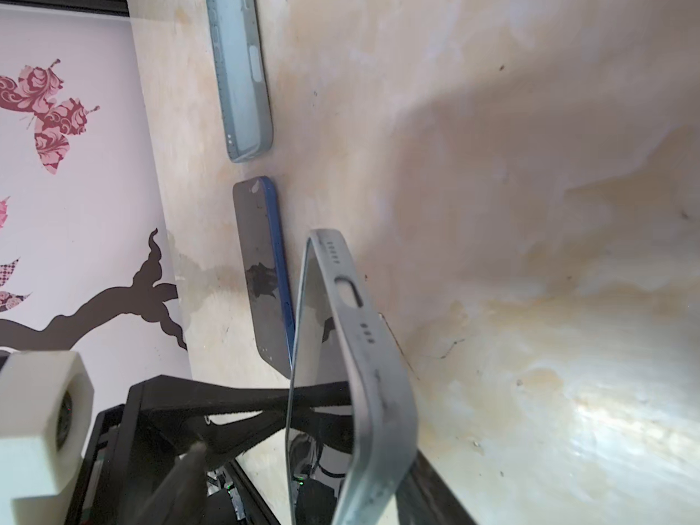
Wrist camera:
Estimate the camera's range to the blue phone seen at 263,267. That's 28.6 cm.
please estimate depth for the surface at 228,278 The camera is 39.2 cm from the surface at 228,278.
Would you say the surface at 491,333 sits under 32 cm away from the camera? yep
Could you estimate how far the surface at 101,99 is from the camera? Around 64.1 cm.
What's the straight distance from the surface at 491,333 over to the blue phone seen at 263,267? I'd say 18.5 cm.
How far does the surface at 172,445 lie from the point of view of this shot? It's about 18.6 cm away.
